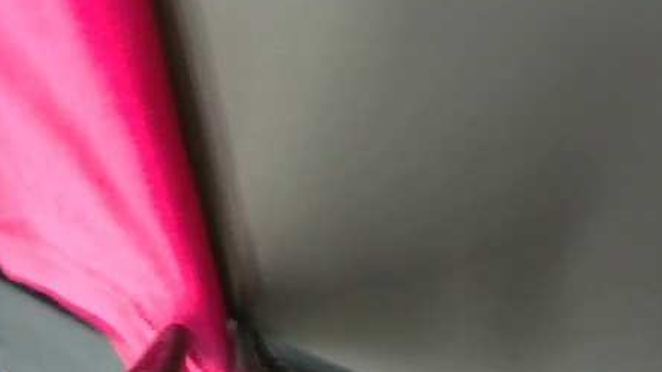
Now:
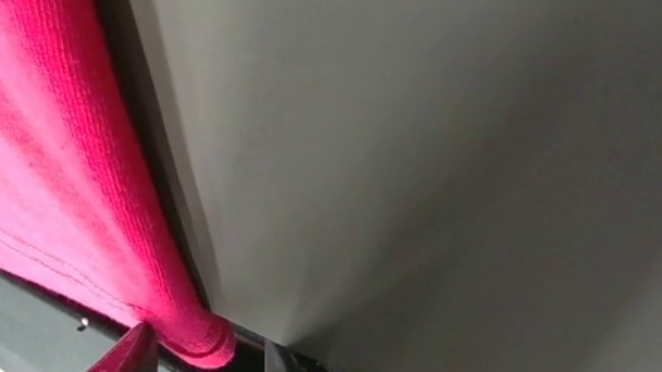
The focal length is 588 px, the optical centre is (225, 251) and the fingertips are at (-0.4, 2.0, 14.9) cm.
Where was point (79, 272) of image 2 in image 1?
[138, 300]
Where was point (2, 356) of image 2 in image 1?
out of view
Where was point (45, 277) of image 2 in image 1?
[107, 309]
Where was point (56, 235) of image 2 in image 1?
[121, 266]
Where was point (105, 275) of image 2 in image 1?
[158, 301]
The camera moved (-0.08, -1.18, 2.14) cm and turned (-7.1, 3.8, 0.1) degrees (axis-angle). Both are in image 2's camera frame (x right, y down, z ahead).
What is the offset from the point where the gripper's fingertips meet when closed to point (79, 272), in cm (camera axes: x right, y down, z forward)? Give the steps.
In image 1: (138, 300)
Lens distortion: small
With the camera's turn undone = (138, 300) rotated by (7.1, -3.8, -0.1) degrees = (98, 227)
Disparity in y = 227 − 272 = -45 px
Pixels from centre = 227 − 251 = -24 px
Depth = (focal length × move down − pixels from centre × move ahead) / disparity = (588 × (-1.18) − (-24) × 2.14) / (-45) = (-693.84 − (-51.36)) / (-45) = -642.48 / (-45) = 14.3 cm
Right of the camera = (x − centre x) × depth / focal length = (79 − 225) × 14.3 / 588 = -3.6 cm
Down from the camera = (y − centre y) × depth / focal length = (272 − 251) × 14.3 / 588 = 0.5 cm
From the fingertips = (right, down, depth) − fingertips = (-3.6, 0.5, 14.3) − (-0.4, 2.0, 14.9) = (-3.2, -1.5, -0.6) cm
Between the fingers? maybe
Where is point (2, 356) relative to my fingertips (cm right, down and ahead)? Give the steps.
In image 1: out of view, so can't triangulate
Depth by eye ≈ 29.1 cm
Right of the camera = (x − centre x) × depth / focal length = (2 − 225) × 29.1 / 588 = -11.0 cm
Down from the camera = (y − centre y) × depth / focal length = (356 − 251) × 29.1 / 588 = 5.2 cm
From the fingertips = (right, down, depth) − fingertips = (-11.0, 5.2, 29.1) − (-0.4, 2.0, 14.9) = (-10.6, 3.2, 14.2) cm
Between the fingers? no
